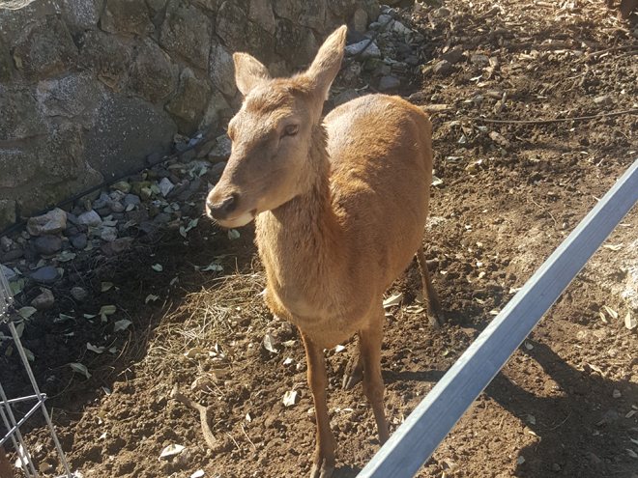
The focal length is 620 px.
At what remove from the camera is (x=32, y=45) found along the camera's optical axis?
539cm

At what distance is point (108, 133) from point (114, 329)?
2.23 metres

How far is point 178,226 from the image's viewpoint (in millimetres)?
5523

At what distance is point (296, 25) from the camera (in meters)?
7.23

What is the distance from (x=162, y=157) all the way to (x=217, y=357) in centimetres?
269

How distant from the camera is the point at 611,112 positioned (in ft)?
19.5

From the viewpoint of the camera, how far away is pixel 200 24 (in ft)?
21.3

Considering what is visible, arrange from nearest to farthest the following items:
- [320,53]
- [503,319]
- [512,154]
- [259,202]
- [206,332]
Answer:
1. [503,319]
2. [259,202]
3. [320,53]
4. [206,332]
5. [512,154]

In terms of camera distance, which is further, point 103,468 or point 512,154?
point 512,154

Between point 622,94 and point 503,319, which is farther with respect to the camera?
point 622,94

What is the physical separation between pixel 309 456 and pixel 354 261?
1.29 metres

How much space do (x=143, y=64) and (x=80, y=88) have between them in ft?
2.30

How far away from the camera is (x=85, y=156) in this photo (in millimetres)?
5820

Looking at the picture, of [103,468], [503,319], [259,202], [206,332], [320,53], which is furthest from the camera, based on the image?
[206,332]

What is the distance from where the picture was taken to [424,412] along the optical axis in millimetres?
1401

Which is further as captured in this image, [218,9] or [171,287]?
[218,9]

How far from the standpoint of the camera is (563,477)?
324 centimetres

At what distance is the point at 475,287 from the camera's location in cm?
459

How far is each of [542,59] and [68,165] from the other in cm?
517

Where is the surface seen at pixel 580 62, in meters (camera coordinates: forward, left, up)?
(6.73, -2.86, 1.94)

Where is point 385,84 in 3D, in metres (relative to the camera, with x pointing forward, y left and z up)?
(7.13, -0.77, 1.79)

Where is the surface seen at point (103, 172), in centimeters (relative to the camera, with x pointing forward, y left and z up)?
(595, 208, 65)

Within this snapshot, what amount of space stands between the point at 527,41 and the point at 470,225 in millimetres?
3341
